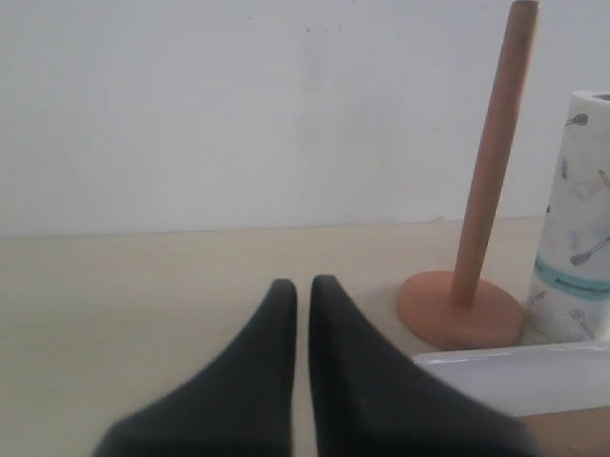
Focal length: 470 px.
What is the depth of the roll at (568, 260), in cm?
46.6
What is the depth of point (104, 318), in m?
0.488
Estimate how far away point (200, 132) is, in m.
0.623
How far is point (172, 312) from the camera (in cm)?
49.9
